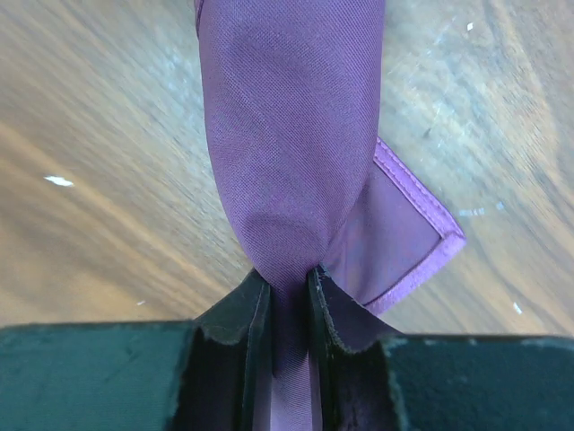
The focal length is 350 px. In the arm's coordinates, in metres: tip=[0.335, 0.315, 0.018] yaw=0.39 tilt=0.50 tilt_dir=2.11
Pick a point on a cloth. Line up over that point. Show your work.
Cloth: pixel (287, 135)
Spot straight below the gripper: (290, 263)
Offset right in the picture ≈ 0.001 m
Offset up in the picture ≈ 0.056 m
Picture right, in the arm's axes = (cos(yaw), sin(yaw)) = (cos(0.39), sin(0.39)) = (0.925, 0.380)
Picture up, in the arm's axes = (-sin(yaw), cos(yaw)) = (-0.380, 0.925)
Move = offset right × picture right + offset up × picture up = 0.001 × (0.925, 0.380) + 0.056 × (-0.380, 0.925) = (-0.020, 0.052) m
Target = tip + move = (0.335, 0.315) + (-0.020, 0.052) = (0.315, 0.367) m
Distance to move = √((-0.020)² + 0.052²) = 0.056 m
Lined up already (within 0.02 m)? 0.056 ≥ 0.02, so no
